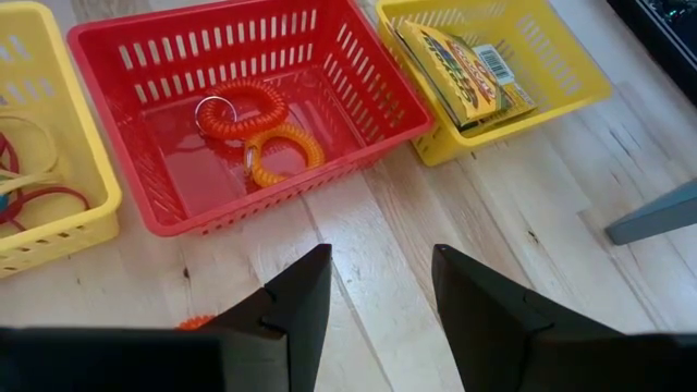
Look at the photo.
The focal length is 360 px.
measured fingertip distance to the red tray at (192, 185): 142 mm
